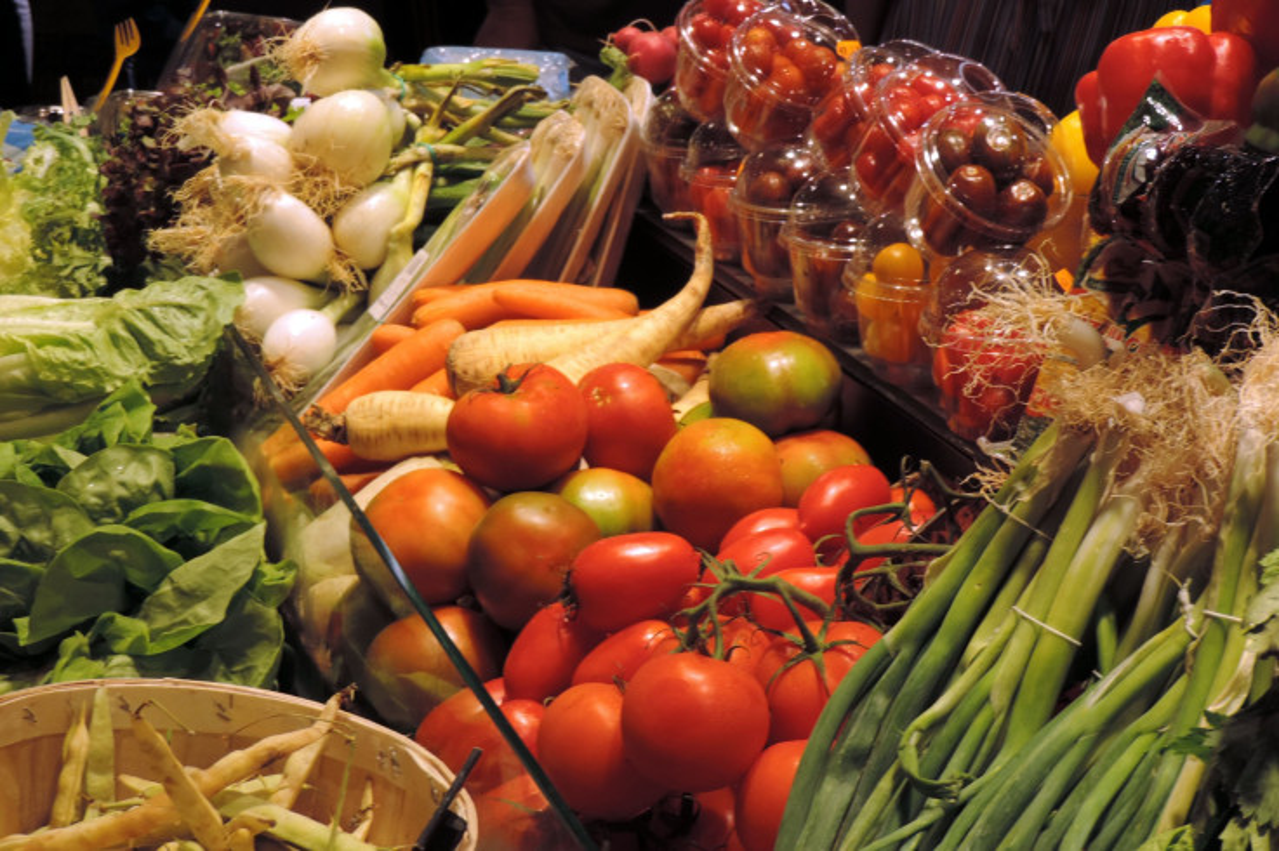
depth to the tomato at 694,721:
73.7 cm.
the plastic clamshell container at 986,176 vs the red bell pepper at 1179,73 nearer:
The red bell pepper.
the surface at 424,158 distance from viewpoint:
134.1 cm.
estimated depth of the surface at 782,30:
118.2 cm.
